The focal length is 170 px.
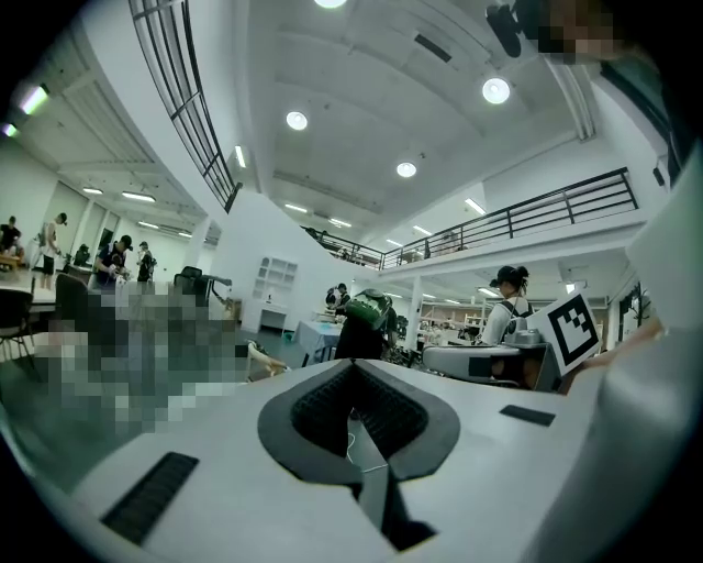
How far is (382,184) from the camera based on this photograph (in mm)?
5969

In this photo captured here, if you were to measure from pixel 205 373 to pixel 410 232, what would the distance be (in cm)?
938.1

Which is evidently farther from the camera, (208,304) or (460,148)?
(460,148)

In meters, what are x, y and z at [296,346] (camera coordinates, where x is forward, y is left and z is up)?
(3.398, 1.179, -1.534)

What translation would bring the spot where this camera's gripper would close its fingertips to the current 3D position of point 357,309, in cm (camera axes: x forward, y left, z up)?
(126.3, -5.7, -21.8)

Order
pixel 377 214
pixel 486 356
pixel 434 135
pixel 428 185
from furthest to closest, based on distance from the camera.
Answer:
pixel 377 214, pixel 428 185, pixel 434 135, pixel 486 356

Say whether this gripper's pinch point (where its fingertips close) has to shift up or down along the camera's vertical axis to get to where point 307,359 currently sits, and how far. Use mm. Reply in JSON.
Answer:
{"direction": "down", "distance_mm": 1169}

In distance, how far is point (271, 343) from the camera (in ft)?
10.543

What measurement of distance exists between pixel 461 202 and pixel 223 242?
8090 millimetres

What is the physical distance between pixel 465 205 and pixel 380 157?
12.072 feet

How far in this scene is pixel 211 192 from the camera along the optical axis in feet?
9.079

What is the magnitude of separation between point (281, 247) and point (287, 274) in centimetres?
76.4

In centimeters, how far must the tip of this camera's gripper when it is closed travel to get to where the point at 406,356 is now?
453.2

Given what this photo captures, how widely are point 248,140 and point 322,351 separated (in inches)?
229.79

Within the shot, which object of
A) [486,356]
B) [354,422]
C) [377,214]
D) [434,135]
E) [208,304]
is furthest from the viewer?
[377,214]

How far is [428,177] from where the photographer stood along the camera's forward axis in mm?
4946

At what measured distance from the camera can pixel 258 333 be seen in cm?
358.7

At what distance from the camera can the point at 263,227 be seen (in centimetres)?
427.5

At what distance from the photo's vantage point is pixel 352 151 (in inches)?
187.64

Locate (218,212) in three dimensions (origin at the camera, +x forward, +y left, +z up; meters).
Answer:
(3.364, 3.293, 1.613)

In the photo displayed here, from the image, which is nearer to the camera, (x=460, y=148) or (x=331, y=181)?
(x=460, y=148)

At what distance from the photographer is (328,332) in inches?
78.19

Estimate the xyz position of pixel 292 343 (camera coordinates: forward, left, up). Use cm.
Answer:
(360.8, 132.8, -155.1)

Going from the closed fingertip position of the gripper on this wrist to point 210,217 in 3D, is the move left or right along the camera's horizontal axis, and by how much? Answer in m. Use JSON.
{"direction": "left", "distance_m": 3.280}

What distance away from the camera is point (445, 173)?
14.674 ft

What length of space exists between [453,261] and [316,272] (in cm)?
375.4

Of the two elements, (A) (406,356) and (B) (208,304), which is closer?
(B) (208,304)
